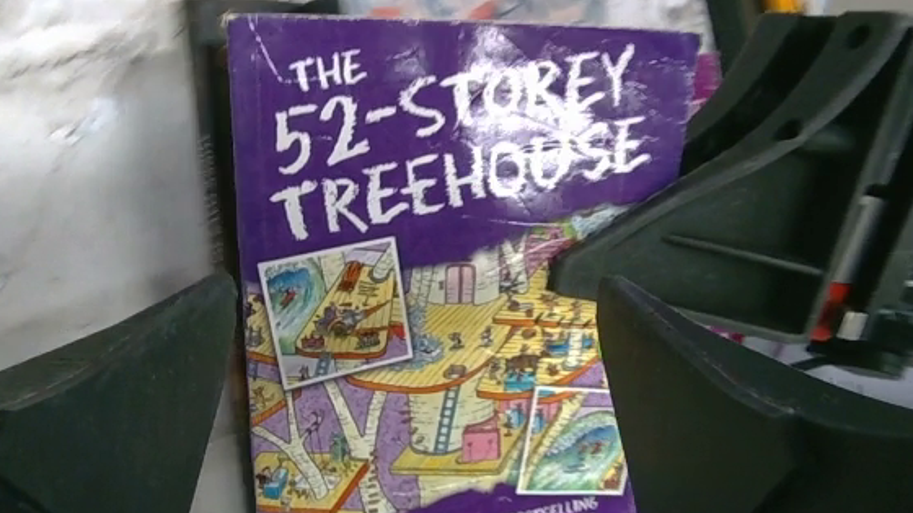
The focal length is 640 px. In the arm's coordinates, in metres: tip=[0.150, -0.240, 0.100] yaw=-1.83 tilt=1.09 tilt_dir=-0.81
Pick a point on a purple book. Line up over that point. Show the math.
Purple book: at (436, 445)
Going straight down, the gripper lands at: (320, 276)
Error right in the image ≈ 0.035 m
Error up in the image ≈ -0.055 m
Image right, in the arm's axes = (cos(yaw), sin(yaw)) = (cos(-1.83), sin(-1.83)) = (-0.256, -0.967)
Image up, in the arm's axes = (-sin(yaw), cos(yaw)) = (0.967, -0.256)
Move = error right * image right + error up * image up = 0.035 * (-0.256, -0.967) + (-0.055) * (0.967, -0.256) = (-0.062, -0.020) m
New position = tip + move = (0.150, -0.240) + (-0.062, -0.020) = (0.088, -0.260) m
Length of the move = sqrt((-0.062)^2 + (-0.020)^2) = 0.065 m
Already lined up (within 0.02 m)? 0.065 >= 0.02, so no
